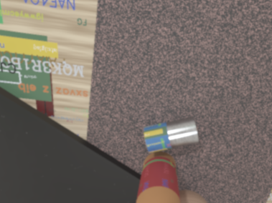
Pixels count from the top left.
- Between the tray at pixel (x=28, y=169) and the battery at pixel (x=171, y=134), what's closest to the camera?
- The battery
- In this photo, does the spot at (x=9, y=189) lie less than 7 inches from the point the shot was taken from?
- No
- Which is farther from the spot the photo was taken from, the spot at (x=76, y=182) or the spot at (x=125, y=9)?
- The spot at (x=76, y=182)
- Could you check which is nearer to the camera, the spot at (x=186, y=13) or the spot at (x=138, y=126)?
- The spot at (x=186, y=13)
